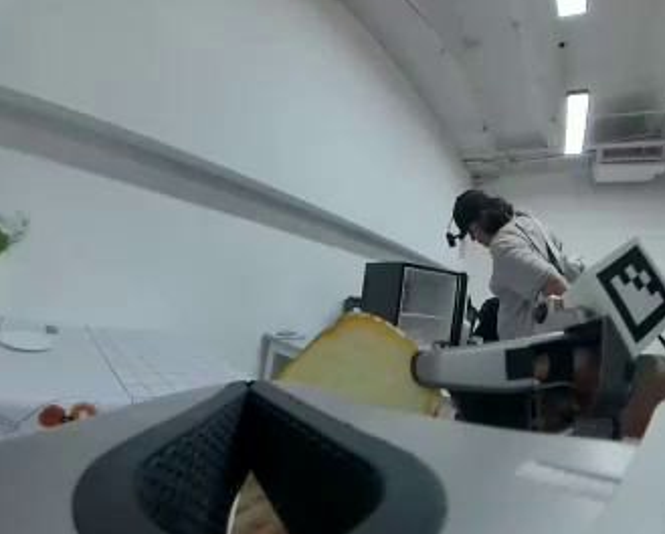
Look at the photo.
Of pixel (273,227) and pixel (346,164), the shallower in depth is pixel (273,227).
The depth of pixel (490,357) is 0.6 feet.
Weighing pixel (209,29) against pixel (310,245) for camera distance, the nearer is pixel (209,29).
